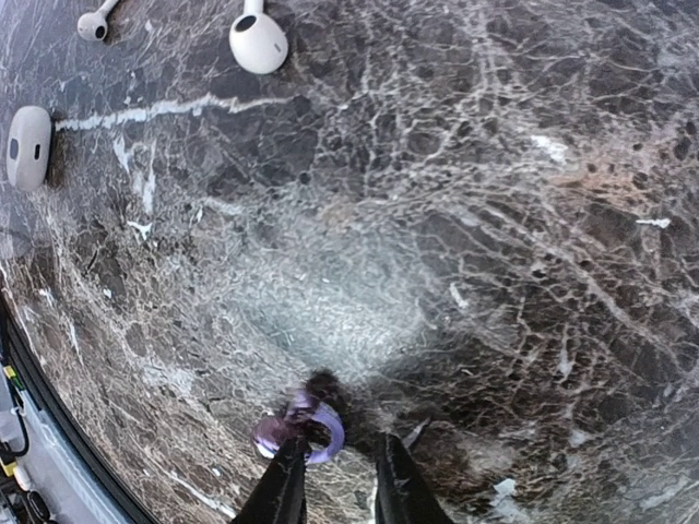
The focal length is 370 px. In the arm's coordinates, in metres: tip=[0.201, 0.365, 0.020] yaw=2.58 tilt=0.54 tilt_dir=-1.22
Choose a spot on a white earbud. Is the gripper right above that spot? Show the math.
White earbud: pixel (258, 43)
Going straight down, the gripper lands at: (355, 435)
Gap right in the picture ≈ -0.021 m
Gap up in the picture ≈ 0.110 m
Picture right, in the arm's axes = (cos(yaw), sin(yaw)) = (cos(2.58), sin(2.58)) = (-0.846, 0.533)
Picture up, in the arm's axes = (-sin(yaw), cos(yaw)) = (-0.533, -0.846)
Move = gap right * picture right + gap up * picture up = -0.021 * (-0.846, 0.533) + 0.110 * (-0.533, -0.846) = (-0.041, -0.104) m
Target = tip + move = (0.201, 0.365) + (-0.041, -0.104) = (0.160, 0.261) m
Length of the move = sqrt((-0.041)^2 + (-0.104)^2) = 0.112 m
Lined up (within 0.02 m)? 0.112 >= 0.02, so no
